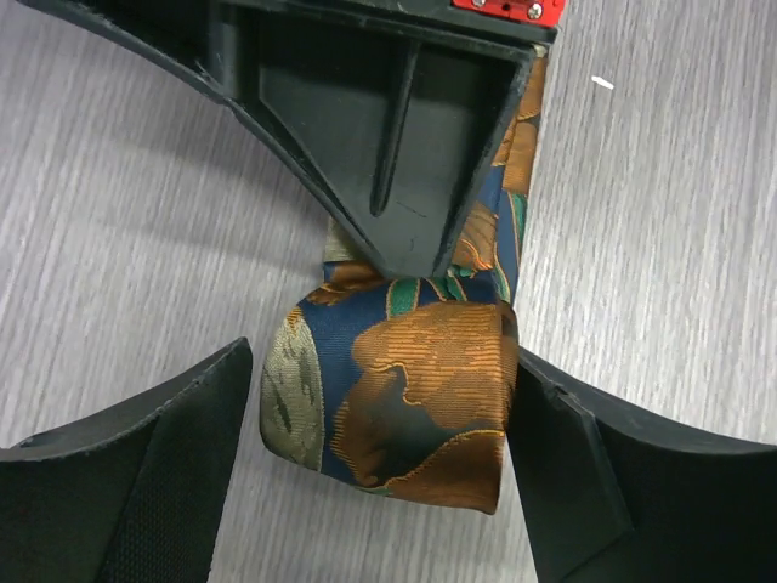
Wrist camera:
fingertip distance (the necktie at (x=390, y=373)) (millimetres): 42
